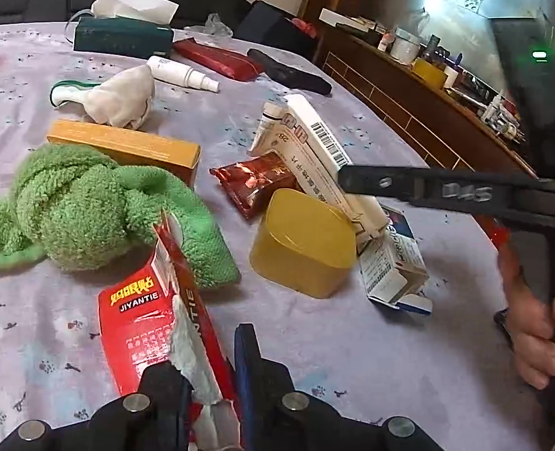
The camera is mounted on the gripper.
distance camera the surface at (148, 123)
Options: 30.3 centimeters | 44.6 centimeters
30.3 centimeters
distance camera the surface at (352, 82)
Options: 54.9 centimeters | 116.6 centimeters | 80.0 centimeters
116.6 centimeters
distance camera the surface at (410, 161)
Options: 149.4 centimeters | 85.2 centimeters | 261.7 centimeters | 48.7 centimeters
48.7 centimeters
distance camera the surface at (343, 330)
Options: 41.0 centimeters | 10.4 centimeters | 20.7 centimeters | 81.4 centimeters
20.7 centimeters
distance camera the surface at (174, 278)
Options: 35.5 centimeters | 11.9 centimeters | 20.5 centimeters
11.9 centimeters
